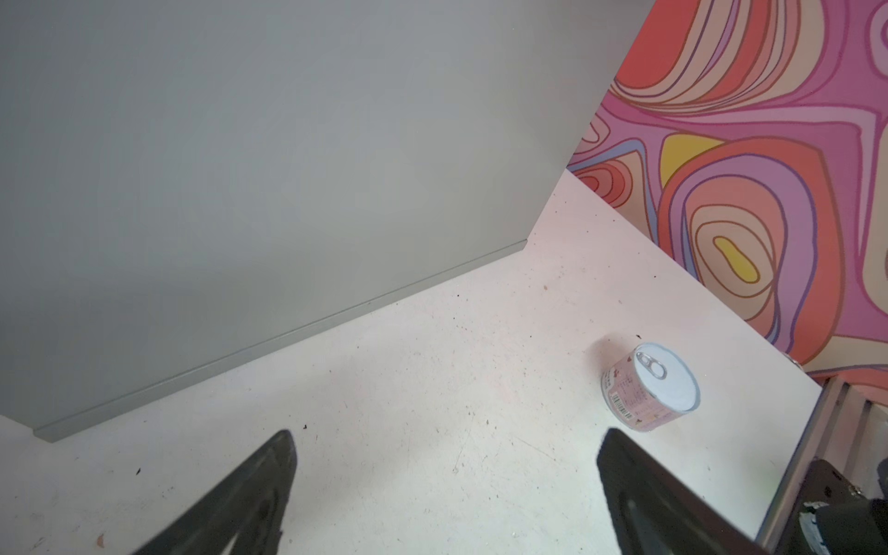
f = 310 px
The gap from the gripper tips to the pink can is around 31.7 cm.
